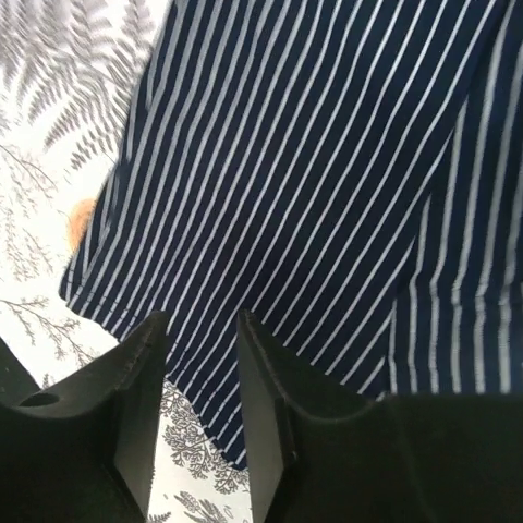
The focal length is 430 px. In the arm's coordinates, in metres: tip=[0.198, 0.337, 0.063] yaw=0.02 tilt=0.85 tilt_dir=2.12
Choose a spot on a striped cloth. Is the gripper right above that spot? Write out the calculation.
Striped cloth: at (333, 173)
Where the gripper would land: (247, 298)
Error right in the picture ≈ 0.035 m
Error up in the picture ≈ 0.051 m
Picture right, in the arm's axes = (cos(yaw), sin(yaw)) = (cos(0.02), sin(0.02)) = (1.000, 0.020)
Picture up, in the arm's axes = (-sin(yaw), cos(yaw)) = (-0.020, 1.000)
Move = error right · picture right + error up · picture up = 0.035 · (1.000, 0.020) + 0.051 · (-0.020, 1.000) = (0.034, 0.052) m
Goal = tip + move = (0.198, 0.337) + (0.034, 0.052) = (0.232, 0.389) m
Distance to move = √(0.034² + 0.052²) = 0.062 m
Lined up (within 0.02 m)? 0.062 ≥ 0.02, so no
